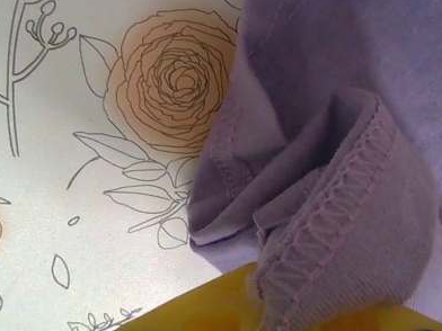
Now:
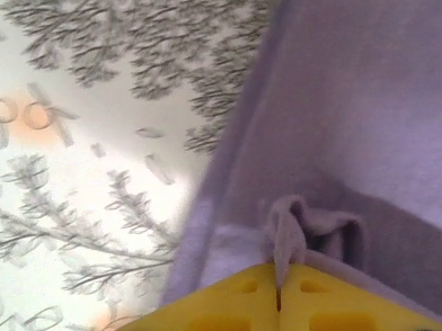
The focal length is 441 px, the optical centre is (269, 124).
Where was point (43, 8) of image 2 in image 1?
out of view
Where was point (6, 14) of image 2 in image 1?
out of view
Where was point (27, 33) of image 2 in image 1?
out of view
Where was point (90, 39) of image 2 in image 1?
out of view
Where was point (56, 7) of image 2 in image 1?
out of view
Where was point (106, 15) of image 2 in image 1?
out of view
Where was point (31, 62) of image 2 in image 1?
out of view
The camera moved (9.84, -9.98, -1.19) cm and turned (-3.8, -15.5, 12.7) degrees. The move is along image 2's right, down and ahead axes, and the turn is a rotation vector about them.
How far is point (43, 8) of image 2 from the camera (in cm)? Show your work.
In image 1: out of view, so can't triangulate
Estimated depth ≈ 10.4 cm
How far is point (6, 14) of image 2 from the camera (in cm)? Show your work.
In image 1: out of view, so can't triangulate
Estimated depth ≈ 10.5 cm
